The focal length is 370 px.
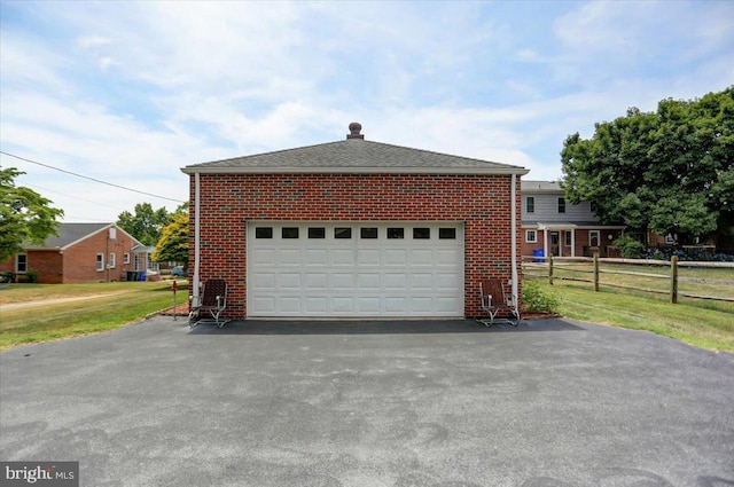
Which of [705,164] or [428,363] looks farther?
[705,164]

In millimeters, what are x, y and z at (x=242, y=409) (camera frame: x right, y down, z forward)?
(-1330, 1777, 3920)

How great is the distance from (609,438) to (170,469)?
3752 mm

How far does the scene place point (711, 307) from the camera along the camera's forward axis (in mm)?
9570

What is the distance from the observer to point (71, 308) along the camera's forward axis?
13.0m

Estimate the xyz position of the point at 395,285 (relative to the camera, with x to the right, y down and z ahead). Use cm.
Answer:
(66, 99, 858)

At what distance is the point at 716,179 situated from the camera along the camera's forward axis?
23016mm

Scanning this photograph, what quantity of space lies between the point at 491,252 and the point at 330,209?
153 inches

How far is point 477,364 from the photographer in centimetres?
536

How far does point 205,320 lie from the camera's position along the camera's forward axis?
841cm

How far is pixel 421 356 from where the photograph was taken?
5.76m

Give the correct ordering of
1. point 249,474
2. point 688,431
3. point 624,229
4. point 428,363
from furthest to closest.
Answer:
point 624,229 > point 428,363 > point 688,431 > point 249,474

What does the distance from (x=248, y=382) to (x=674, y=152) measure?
95.5 ft

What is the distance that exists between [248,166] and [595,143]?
1035 inches

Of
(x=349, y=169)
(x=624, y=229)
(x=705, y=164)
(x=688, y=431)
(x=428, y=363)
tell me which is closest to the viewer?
(x=688, y=431)

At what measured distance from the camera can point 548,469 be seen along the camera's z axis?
112 inches

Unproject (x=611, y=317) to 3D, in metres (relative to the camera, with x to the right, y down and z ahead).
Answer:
(5.62, 1.71, 8.42)

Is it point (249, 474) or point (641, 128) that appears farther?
point (641, 128)

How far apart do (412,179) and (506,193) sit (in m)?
2.24

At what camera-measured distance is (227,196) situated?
852cm

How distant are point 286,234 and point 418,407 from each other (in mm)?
5631

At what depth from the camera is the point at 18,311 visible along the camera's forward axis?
13.6 m

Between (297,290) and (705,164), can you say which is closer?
(297,290)
